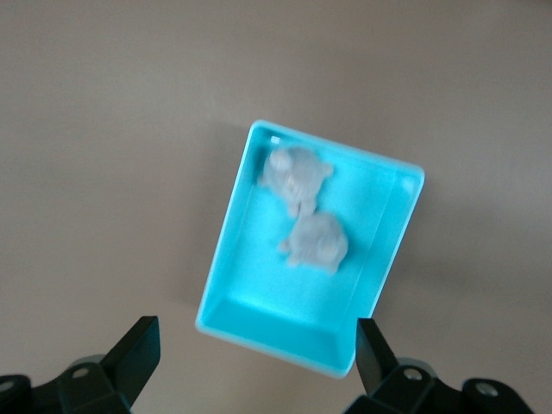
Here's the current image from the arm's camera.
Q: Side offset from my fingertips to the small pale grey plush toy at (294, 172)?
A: right by 3.2 cm
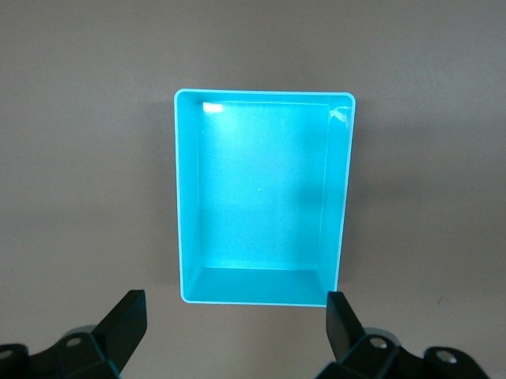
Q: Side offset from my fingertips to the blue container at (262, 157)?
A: right by 2.2 cm
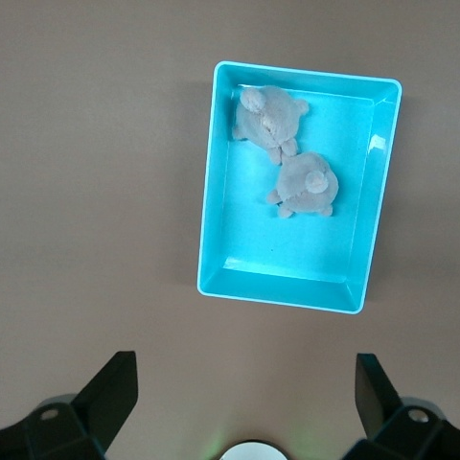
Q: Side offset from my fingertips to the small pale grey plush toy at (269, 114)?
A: right by 1.0 cm
